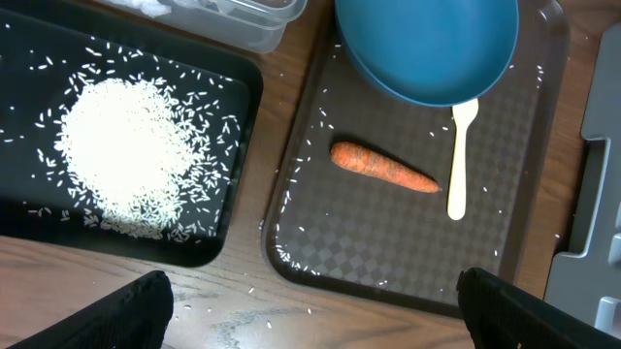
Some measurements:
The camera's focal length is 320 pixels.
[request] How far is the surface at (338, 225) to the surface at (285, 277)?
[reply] 7.5 cm
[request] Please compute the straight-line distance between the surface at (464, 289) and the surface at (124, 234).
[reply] 28.9 cm
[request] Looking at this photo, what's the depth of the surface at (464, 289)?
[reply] 9.4 cm
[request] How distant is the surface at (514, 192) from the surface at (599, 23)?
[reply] 26.6 cm
